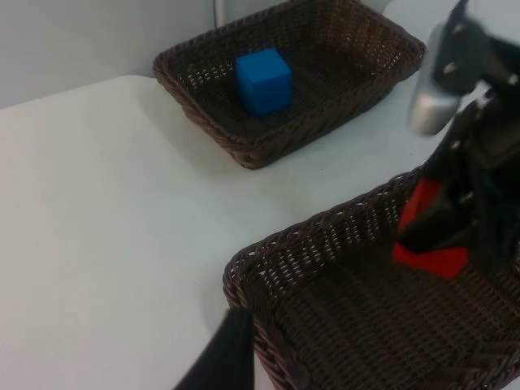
Q: Which lies at the greater depth: the blue cube at pixel (263, 82) or the red cube at pixel (431, 252)?
A: The blue cube.
Q: Can you tell whether the blue cube at pixel (263, 82) is broader than 150 millimetres?
A: No.
